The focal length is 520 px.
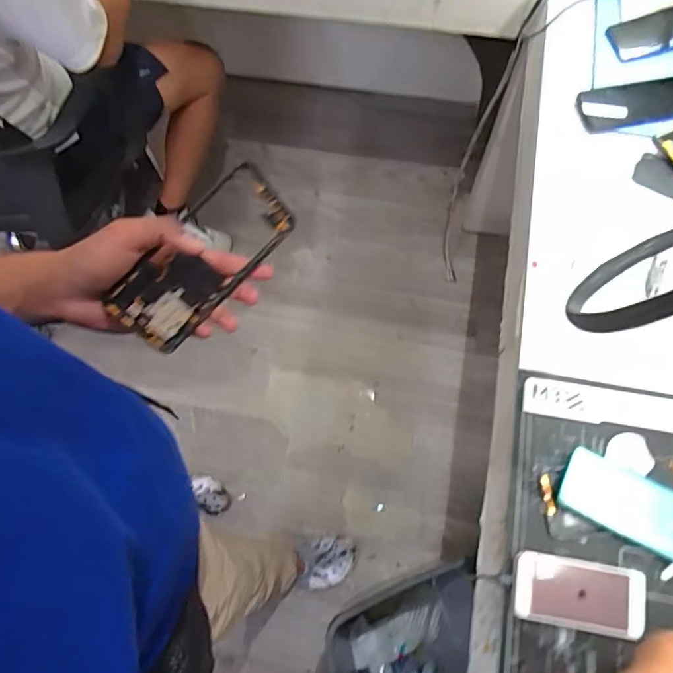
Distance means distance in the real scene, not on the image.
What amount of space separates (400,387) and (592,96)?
0.845 meters

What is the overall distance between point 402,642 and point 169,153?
1.253 meters

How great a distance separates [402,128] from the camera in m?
1.749

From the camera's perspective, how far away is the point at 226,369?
4.789ft

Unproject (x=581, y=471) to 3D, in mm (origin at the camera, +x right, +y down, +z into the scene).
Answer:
(288, 159, 613)

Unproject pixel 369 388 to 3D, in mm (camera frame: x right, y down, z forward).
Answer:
(91, 144, 1454)

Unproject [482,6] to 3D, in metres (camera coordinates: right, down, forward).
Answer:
(0.268, -0.603, 0.965)

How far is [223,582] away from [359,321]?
3.236 ft

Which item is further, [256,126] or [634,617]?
[256,126]

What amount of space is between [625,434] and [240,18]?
159.0 centimetres

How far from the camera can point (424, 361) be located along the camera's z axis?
4.843 ft

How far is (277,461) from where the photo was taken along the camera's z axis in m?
1.406

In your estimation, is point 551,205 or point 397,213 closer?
point 551,205

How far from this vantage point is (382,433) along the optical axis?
142.6 cm

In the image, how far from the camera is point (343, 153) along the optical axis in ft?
5.684

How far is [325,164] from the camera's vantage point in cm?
171.2

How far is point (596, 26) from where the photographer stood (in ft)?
2.878

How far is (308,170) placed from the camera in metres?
1.704

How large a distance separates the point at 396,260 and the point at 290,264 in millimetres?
326

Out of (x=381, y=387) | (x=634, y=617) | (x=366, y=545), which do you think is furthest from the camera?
(x=381, y=387)

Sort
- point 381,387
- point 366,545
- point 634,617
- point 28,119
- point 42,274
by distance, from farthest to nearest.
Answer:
point 381,387
point 366,545
point 28,119
point 634,617
point 42,274

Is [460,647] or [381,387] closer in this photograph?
[460,647]

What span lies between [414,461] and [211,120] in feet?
3.396
